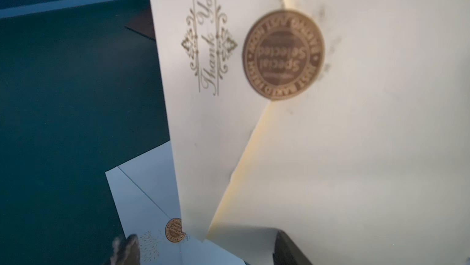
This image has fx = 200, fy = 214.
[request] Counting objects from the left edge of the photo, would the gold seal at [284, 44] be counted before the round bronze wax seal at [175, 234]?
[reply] No.
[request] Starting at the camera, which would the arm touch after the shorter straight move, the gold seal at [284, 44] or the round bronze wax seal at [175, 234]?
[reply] The gold seal.
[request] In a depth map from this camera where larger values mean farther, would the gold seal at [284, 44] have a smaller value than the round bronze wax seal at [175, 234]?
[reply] Yes.
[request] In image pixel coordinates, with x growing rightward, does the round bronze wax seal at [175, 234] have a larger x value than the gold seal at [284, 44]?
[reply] No.
